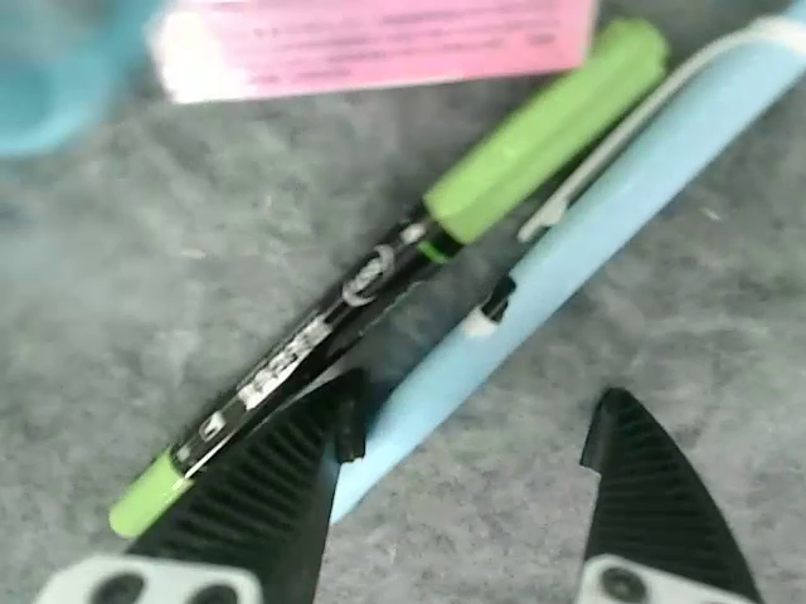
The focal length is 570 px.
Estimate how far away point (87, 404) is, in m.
0.127
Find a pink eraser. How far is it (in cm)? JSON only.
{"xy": [219, 49], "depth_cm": 9.3}
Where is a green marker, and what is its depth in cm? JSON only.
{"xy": [549, 131], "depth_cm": 9.3}
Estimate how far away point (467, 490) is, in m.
0.139
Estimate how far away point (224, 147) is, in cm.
10.2
